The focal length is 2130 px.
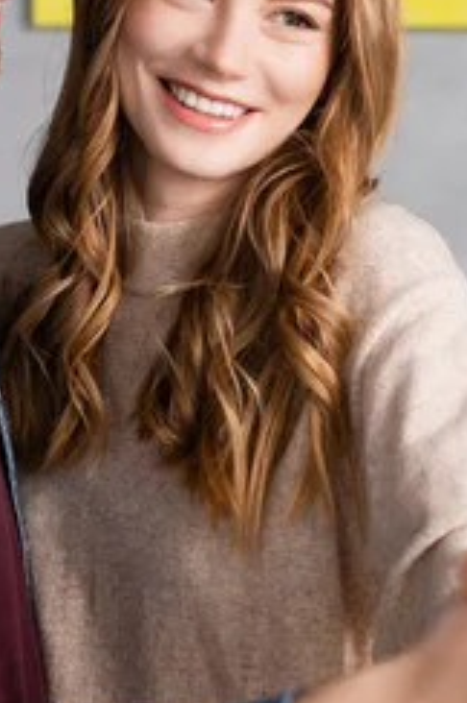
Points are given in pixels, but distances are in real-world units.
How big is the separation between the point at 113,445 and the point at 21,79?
1296mm

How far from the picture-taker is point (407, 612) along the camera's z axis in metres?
1.25

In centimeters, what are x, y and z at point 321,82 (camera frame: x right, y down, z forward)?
(6, -19, 149)

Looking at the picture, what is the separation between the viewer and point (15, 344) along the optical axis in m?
1.52

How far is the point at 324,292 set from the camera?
55.4 inches

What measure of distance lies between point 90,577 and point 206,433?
0.44ft

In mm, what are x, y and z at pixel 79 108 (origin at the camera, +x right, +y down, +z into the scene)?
(-111, -174, 1537)

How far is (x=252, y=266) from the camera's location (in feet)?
4.81

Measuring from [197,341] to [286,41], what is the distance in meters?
0.22

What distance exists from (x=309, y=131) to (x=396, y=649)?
40 cm

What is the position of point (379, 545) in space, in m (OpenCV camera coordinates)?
(0.09, 0.12, 1.29)

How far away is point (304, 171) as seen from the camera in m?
1.50

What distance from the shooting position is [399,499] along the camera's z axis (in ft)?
4.16

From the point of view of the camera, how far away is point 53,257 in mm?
1547

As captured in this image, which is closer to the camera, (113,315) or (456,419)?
(456,419)

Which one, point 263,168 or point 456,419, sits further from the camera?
point 263,168

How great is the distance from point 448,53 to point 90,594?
4.49 ft

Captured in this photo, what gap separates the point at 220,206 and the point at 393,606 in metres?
0.37

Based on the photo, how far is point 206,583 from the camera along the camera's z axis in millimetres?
1401

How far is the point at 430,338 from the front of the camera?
4.41 feet
